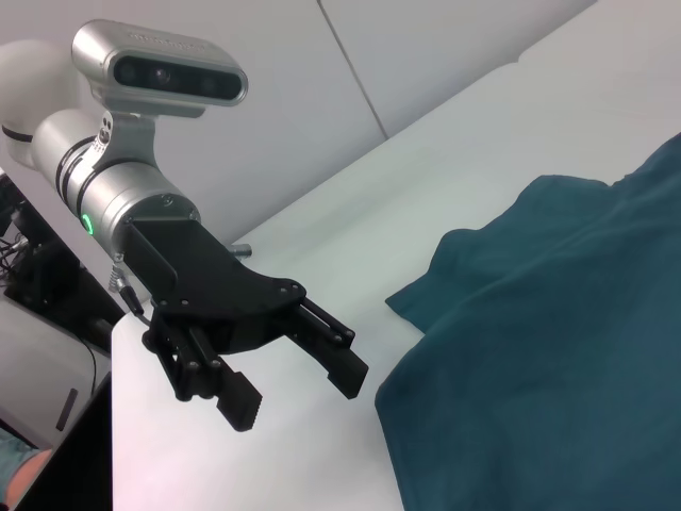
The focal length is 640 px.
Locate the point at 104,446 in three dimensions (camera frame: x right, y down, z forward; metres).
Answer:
(-0.237, 0.185, 0.637)

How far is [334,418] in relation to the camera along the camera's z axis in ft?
1.439

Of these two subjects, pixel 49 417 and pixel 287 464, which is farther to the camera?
pixel 49 417

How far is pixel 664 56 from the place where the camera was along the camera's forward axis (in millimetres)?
627

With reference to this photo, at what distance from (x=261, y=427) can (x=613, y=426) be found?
24.6 cm

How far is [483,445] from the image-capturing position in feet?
1.161

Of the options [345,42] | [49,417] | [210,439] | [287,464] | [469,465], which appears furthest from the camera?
[49,417]

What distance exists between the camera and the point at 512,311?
0.408 metres

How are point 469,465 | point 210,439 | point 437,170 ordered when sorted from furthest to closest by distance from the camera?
1. point 437,170
2. point 210,439
3. point 469,465

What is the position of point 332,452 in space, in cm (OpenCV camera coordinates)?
(-0.9, 12.5, 41.3)

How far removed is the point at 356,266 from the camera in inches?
23.34

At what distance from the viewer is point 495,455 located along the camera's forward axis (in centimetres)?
34.7

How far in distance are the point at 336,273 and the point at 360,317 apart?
3.51 inches

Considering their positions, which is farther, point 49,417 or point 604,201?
point 49,417

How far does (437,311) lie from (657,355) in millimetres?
164

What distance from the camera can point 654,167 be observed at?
477 mm

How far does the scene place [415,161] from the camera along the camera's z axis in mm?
721

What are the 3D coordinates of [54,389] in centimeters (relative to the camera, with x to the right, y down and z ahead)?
(-72.1, 32.3, 160.4)

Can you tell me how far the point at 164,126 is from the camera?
74.7 centimetres

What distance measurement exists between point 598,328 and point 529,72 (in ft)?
1.545

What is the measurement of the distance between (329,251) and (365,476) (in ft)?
0.977

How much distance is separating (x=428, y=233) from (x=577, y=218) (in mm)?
136

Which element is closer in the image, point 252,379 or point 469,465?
point 469,465
